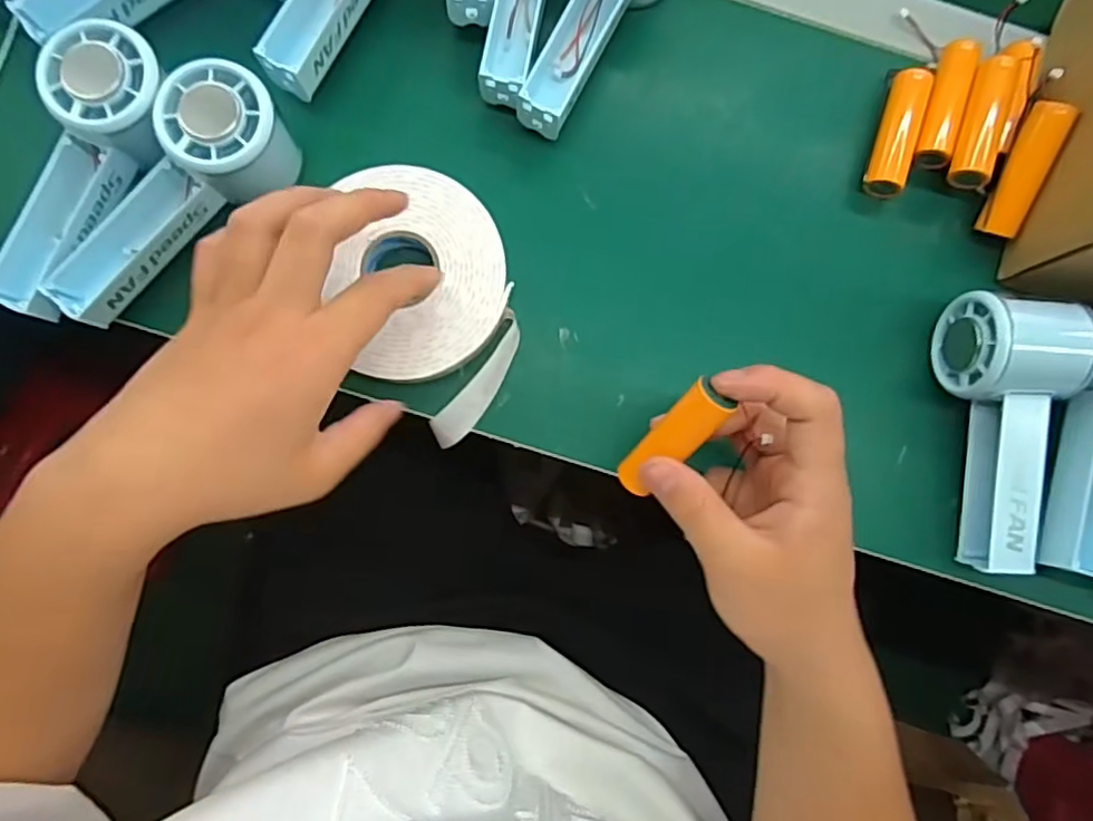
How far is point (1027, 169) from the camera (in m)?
0.363
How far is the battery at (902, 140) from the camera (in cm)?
39.0
